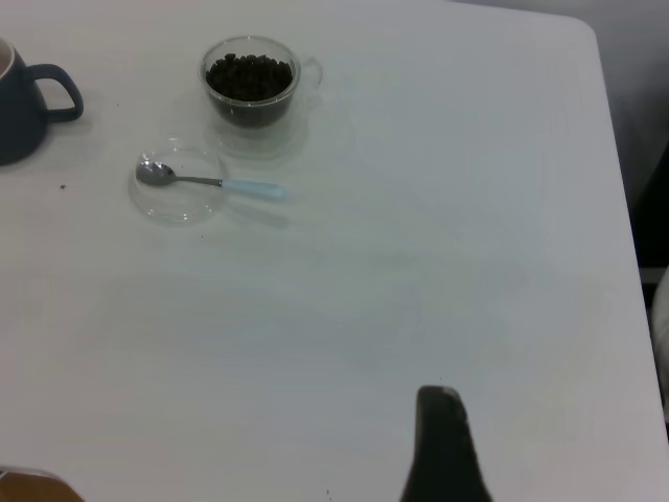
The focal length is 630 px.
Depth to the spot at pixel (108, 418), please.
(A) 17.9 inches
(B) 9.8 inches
A
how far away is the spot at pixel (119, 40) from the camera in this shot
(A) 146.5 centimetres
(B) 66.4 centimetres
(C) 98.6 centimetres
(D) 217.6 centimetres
B
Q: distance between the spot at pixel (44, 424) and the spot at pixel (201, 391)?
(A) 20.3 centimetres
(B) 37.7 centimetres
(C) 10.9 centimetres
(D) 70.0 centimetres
C
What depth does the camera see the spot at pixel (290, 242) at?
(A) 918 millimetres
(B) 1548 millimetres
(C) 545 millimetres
C
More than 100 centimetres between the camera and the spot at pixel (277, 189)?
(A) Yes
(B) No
B
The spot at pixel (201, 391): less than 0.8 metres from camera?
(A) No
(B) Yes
B
